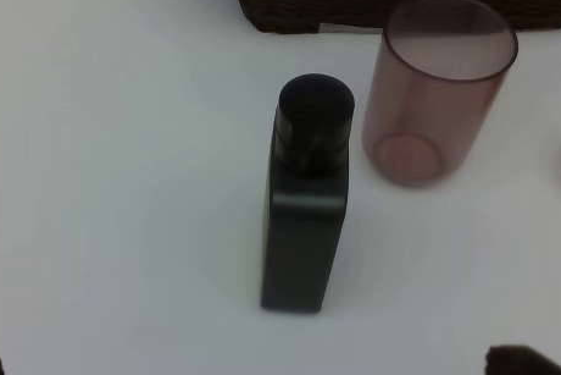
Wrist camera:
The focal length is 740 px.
<question>The dark pump bottle @ (x=310, y=139) width?</question>
<answer>1.3 inches</answer>
<question>Next: the dark pump bottle @ (x=310, y=139) or the mauve cup @ (x=449, y=51), which is closer to the camera?</question>
<answer>the dark pump bottle</answer>
<question>Based on this photo, what's the distance between the mauve cup @ (x=449, y=51) and the dark pump bottle @ (x=310, y=139)?</question>
<answer>5.7 inches</answer>
